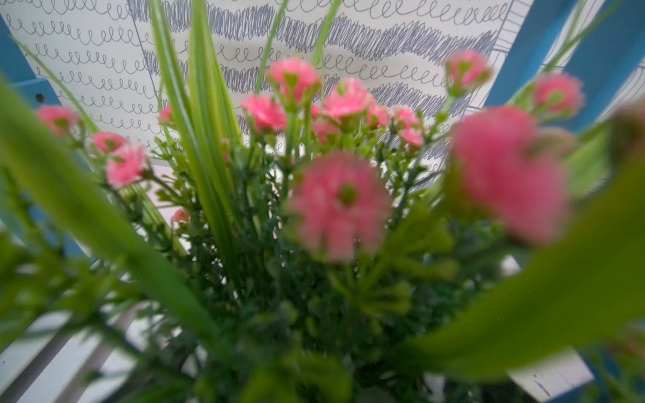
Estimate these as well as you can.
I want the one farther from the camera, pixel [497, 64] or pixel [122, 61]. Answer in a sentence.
Pixel [122, 61] is the farther one.
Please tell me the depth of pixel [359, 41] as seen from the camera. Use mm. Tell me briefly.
Somewhere near 253 mm.
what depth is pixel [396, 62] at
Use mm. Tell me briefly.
Estimated at 261 mm.
